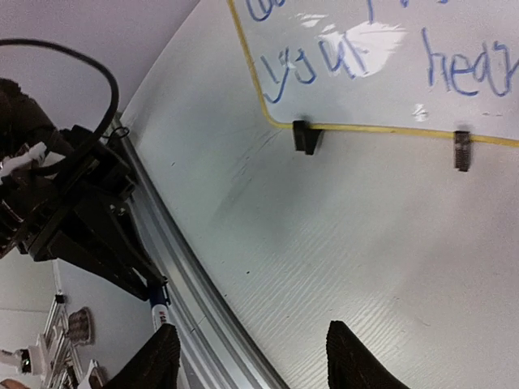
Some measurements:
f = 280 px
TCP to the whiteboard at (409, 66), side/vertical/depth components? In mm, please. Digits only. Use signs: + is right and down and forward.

(+119, -98, +141)

